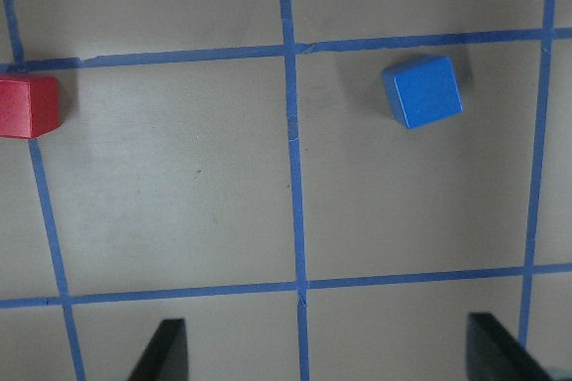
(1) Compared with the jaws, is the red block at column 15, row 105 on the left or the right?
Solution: left
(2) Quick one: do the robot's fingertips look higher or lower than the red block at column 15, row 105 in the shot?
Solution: lower
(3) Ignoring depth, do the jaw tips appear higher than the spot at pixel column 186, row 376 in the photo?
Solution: yes
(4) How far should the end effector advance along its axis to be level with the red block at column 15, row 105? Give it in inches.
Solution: 9.0
